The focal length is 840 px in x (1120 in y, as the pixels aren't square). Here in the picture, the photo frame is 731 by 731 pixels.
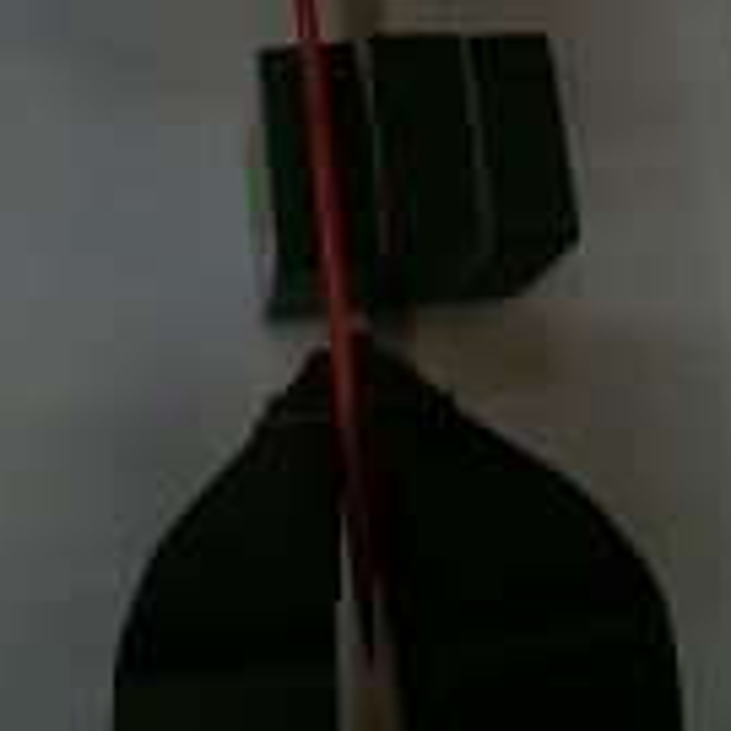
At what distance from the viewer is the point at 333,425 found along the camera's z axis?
0.114m

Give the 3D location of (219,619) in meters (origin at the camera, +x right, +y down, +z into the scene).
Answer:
(-0.013, 0.017, 0.077)

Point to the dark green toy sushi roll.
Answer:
(425, 159)

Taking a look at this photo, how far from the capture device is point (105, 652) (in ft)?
0.557

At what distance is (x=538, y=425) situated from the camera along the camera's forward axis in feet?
0.637

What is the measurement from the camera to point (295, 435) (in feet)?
0.357

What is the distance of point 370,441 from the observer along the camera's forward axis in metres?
0.113

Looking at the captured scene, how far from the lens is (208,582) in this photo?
0.266ft

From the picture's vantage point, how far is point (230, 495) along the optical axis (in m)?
0.096

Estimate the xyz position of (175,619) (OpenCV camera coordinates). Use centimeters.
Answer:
(-1.7, 1.7, 7.7)

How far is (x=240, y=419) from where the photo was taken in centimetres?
17.9
